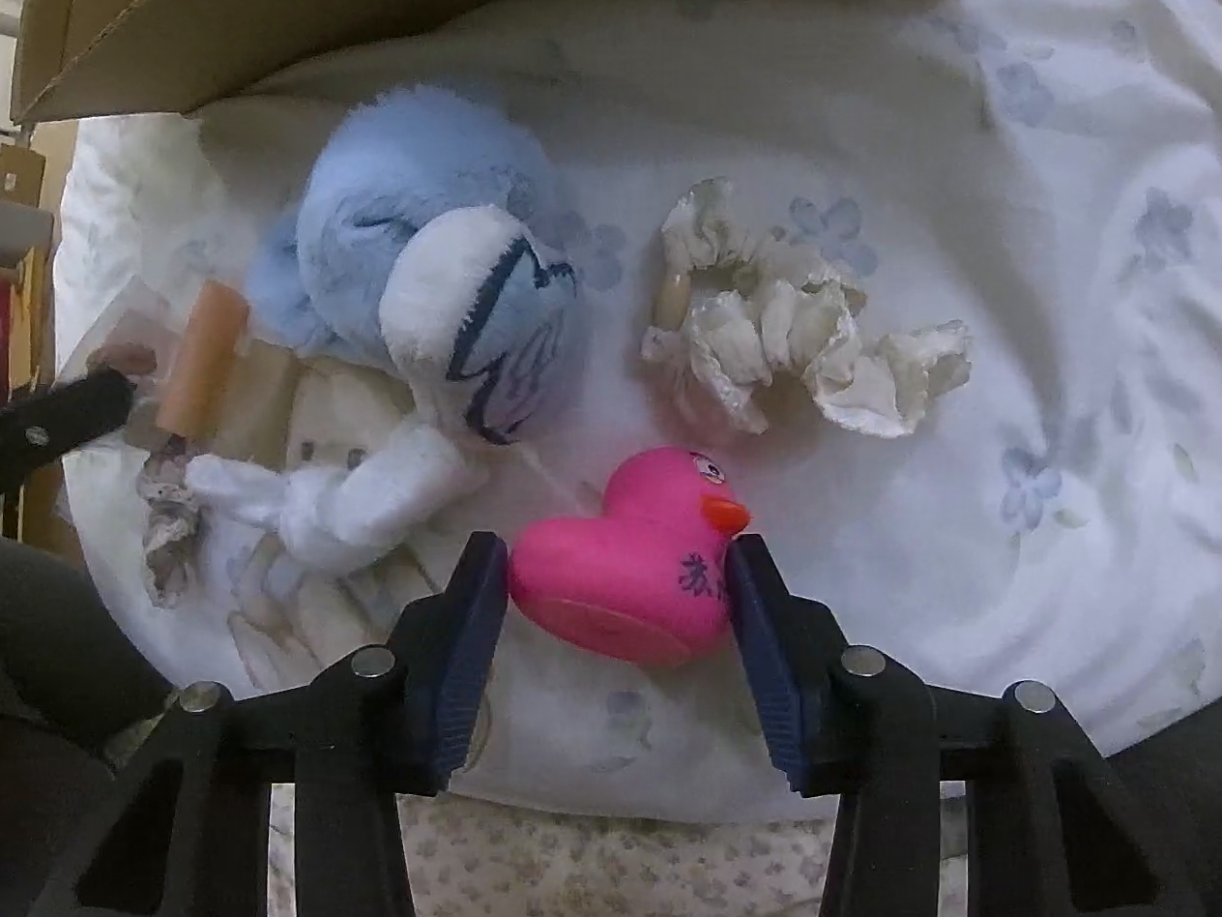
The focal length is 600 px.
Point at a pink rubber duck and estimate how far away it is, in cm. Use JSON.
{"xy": [629, 582], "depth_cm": 10.1}
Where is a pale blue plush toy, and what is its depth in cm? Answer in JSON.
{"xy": [484, 329], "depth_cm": 8.9}
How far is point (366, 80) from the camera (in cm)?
15.1
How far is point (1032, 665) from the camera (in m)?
0.106
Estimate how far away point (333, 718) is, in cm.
6.4
